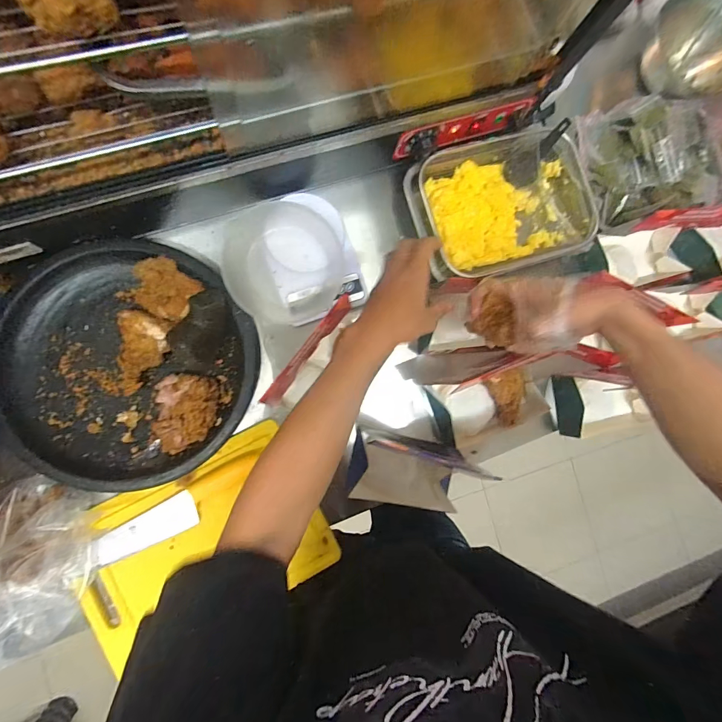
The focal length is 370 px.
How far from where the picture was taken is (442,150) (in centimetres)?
61.0

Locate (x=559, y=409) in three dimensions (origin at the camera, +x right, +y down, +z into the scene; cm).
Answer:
(35.8, 8.8, 66.9)

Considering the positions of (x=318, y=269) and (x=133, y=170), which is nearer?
(x=133, y=170)

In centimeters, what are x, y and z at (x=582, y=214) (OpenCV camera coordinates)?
(39.0, -25.7, 65.2)

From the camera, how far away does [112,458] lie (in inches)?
20.82

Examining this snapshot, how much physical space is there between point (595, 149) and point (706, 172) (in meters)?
0.259

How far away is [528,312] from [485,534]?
1289 mm

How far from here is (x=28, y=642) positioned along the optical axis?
469 millimetres

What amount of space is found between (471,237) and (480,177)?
0.105 metres

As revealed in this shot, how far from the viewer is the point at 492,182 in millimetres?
627

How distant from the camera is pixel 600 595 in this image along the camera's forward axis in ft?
4.269

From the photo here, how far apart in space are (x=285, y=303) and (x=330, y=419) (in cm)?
30.9

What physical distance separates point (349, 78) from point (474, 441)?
2.026 feet

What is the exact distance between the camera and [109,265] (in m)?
0.548

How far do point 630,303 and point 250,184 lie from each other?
0.558 meters

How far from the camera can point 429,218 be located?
595 mm

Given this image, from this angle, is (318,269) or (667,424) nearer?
(667,424)

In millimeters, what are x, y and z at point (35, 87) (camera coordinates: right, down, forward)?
(-357, -300, 406)

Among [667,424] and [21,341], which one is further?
[21,341]

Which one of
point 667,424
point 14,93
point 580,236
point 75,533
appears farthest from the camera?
point 580,236

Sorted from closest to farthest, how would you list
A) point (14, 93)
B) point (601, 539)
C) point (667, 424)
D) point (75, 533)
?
point (667, 424), point (14, 93), point (75, 533), point (601, 539)

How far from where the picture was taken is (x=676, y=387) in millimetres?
340

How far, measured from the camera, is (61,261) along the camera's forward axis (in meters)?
0.520
